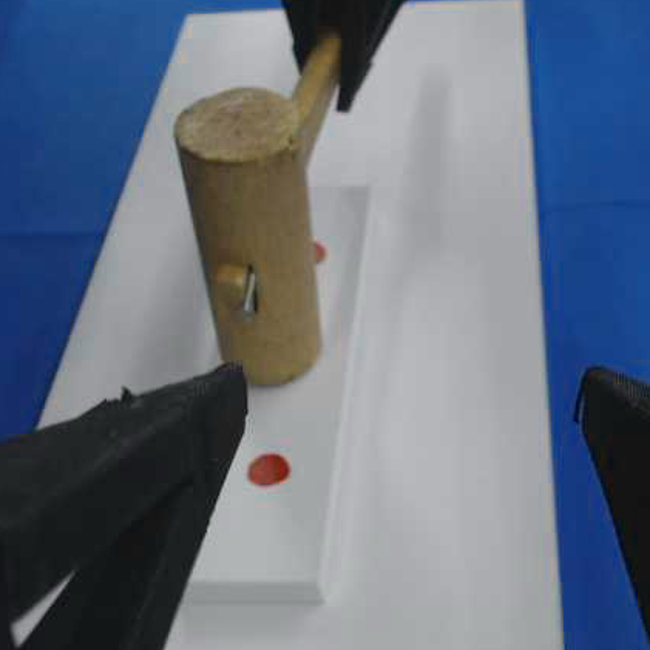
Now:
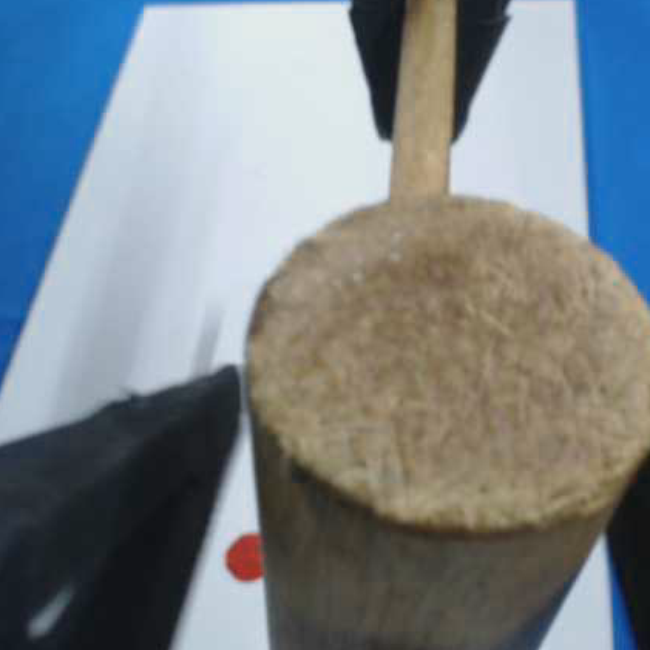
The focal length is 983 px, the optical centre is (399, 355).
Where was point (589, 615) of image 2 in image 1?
[527, 391]
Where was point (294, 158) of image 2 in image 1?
hidden
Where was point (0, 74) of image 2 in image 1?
[75, 64]
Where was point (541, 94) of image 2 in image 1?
[497, 66]
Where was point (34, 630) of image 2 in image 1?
on the gripper
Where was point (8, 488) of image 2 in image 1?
on the gripper
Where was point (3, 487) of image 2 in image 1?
on the gripper
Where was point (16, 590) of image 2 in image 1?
on the gripper
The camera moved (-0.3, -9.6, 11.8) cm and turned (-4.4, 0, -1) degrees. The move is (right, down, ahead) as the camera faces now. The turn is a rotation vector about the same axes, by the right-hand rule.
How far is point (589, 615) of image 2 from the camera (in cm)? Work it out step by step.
Match in image 1: (527, 391)
Lens distortion: small
With the camera's turn undone = (527, 391) rotated by (4.4, 0, 1) degrees = (527, 318)
Shift in y = 318 - 615 = -297 px
Pixels from centre = 318 - 355 = -37 px
Depth = (focal length · move down - pixels from centre · move ahead) / shift = (983 · (-9.6) - (-37) · 11.8) / (-297) = (-9436.8 - (-436.6)) / (-297) = -9000.2 / (-297) = 30.3 cm
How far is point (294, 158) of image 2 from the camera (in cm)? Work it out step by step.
Match in image 1: hidden, so can't triangulate
Estimated depth ≈ 43.4 cm
